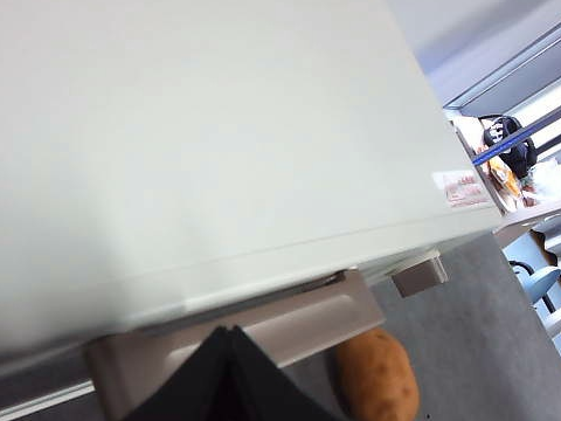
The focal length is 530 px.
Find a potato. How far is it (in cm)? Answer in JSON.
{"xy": [378, 381], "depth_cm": 43.4}
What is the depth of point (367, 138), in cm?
25.9
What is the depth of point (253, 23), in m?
0.242
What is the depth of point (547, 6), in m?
1.131
